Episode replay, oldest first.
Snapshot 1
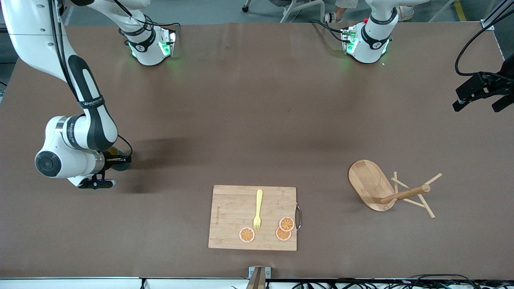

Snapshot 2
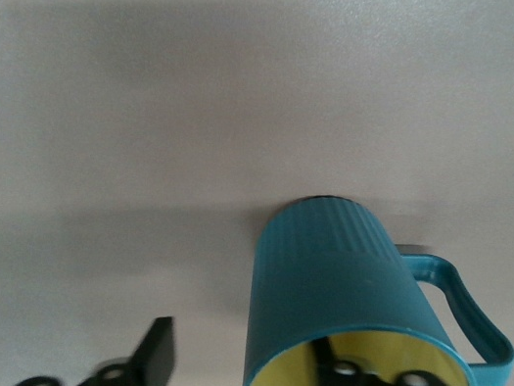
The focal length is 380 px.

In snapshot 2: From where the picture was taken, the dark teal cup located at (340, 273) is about 14.0 cm away.
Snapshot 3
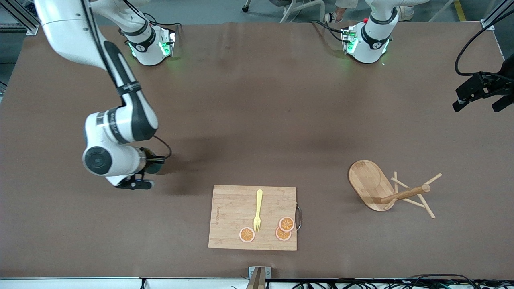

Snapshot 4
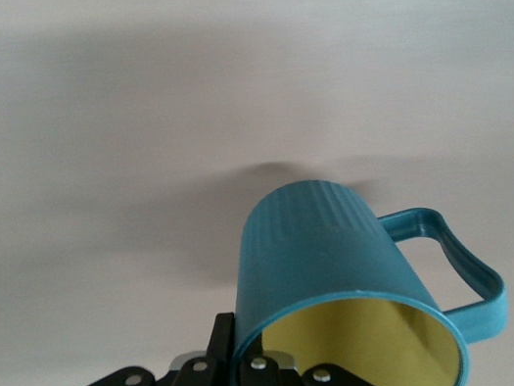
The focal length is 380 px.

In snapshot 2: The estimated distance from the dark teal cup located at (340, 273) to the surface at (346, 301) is 1.6 cm.
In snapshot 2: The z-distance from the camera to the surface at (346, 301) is 12.5 cm.
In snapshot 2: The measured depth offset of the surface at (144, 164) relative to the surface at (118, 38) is 2.6 cm.
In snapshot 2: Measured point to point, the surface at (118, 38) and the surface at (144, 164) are 5.9 cm apart.
